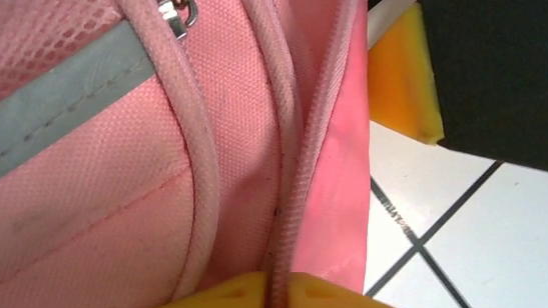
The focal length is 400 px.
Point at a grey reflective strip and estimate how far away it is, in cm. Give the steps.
Location: (26, 123)
Edges: (24, 87), (57, 139)
Apparent size = sqrt((57 - 24)^2 + (139 - 87)^2) = 62 px
True size ≈ 1.2 cm
Depth = focal length * true size / apparent size = 400 * 1.2 / 62 = 7.7 cm
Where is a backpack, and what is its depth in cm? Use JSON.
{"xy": [159, 101], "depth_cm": 8.5}
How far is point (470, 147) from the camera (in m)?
0.092
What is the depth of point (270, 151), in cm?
9.8
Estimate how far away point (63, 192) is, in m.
0.082
